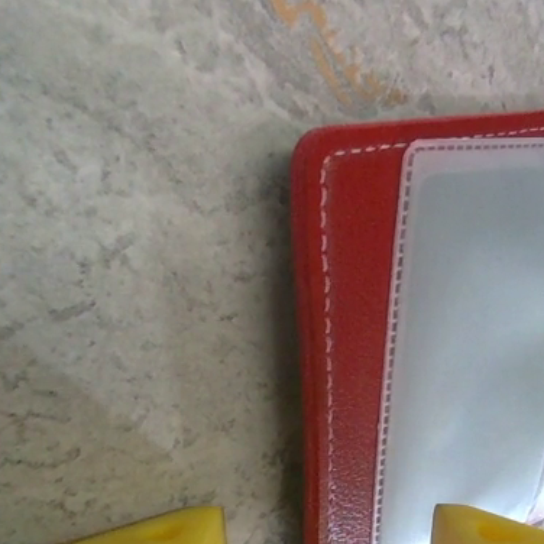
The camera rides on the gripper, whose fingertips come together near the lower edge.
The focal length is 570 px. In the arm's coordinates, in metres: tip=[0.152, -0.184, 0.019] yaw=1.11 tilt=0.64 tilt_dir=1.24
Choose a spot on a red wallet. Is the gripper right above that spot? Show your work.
Red wallet: pixel (350, 175)
Where the gripper would land: (320, 527)
Gap right in the image: about 0.004 m
Gap up in the image: about 0.057 m
Image right, in the arm's axes = (cos(yaw), sin(yaw)) = (cos(1.11), sin(1.11)) = (0.445, 0.896)
Image up, in the arm's axes = (-sin(yaw), cos(yaw)) = (-0.896, 0.445)
Move = gap right * image right + gap up * image up = 0.004 * (0.445, 0.896) + 0.057 * (-0.896, 0.445) = (-0.049, 0.029) m
Target = tip + move = (0.152, -0.184) + (-0.049, 0.029) = (0.103, -0.155) m
Distance to move = sqrt((-0.049)^2 + 0.029^2) = 0.057 m
Lined up (within 0.02 m)? 0.057 >= 0.02, so no
